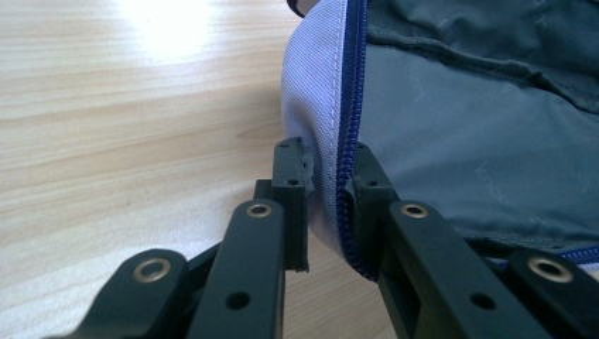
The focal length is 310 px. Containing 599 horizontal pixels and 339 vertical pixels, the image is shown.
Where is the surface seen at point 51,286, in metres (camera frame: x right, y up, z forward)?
(-0.121, -0.057, 0.149)

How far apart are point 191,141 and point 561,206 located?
0.732 feet

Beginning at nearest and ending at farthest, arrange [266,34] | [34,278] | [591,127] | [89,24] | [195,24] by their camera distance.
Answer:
1. [34,278]
2. [591,127]
3. [89,24]
4. [195,24]
5. [266,34]

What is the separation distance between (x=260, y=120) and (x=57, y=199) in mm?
138

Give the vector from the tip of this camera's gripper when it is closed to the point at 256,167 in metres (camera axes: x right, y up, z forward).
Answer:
(-0.035, -0.003, 0.110)

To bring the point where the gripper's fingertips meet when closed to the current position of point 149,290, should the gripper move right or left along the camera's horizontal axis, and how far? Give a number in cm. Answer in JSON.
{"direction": "left", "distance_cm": 3.1}

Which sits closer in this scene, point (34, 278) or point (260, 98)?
point (34, 278)

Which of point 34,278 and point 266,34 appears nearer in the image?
point 34,278

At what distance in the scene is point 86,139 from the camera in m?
0.191

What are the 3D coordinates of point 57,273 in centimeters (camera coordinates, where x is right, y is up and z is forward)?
(-12.1, -5.2, 15.2)

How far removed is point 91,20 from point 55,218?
166 mm

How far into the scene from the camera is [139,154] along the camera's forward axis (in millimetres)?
196

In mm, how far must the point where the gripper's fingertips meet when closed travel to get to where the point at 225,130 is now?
134

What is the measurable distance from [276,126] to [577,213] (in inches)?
7.60

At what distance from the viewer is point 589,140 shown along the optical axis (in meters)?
0.182

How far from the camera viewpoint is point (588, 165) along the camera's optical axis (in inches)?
6.98

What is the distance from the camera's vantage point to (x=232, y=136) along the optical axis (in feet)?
0.739

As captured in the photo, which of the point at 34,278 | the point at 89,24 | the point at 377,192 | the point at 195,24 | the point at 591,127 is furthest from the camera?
the point at 195,24

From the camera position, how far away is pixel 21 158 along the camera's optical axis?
0.570 feet

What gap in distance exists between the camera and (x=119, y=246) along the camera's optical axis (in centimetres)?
16.7

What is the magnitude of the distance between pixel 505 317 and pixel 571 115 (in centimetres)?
20.0

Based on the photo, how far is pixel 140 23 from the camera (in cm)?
25.3

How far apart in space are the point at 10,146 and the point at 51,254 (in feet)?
0.238

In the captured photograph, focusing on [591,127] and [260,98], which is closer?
[591,127]

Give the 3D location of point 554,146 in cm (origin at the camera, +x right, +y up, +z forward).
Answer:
(14.9, 1.4, 17.8)

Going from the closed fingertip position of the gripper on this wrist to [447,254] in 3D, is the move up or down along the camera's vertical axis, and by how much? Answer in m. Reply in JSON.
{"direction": "down", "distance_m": 0.021}

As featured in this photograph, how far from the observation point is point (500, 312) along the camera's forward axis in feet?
0.155
